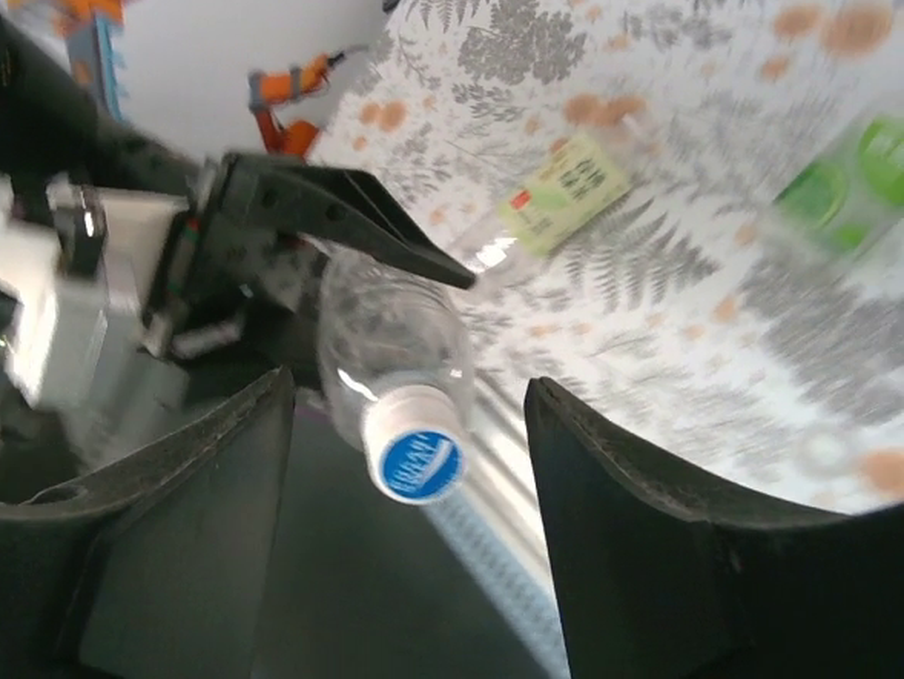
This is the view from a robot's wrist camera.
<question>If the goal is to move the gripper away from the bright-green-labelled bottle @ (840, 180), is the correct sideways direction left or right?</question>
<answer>left</answer>
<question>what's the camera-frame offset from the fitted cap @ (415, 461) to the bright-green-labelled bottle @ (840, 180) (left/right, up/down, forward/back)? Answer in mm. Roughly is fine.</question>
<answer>261 millimeters to the right, 123 millimeters up, 192 millimeters forward</answer>
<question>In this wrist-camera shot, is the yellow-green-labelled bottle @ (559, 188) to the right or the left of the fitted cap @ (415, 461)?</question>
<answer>right</answer>
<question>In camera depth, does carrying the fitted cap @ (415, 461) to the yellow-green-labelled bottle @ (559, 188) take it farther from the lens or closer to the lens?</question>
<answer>farther</answer>
